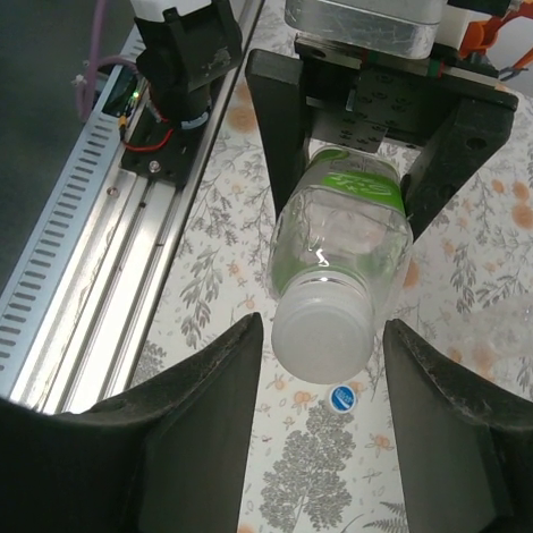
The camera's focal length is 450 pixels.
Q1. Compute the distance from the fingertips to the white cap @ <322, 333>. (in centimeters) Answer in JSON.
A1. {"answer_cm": 1.3}

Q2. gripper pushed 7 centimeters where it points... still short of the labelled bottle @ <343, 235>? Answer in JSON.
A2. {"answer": false}

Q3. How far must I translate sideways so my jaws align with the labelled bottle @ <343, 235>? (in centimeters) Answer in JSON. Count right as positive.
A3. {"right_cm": 0.8}

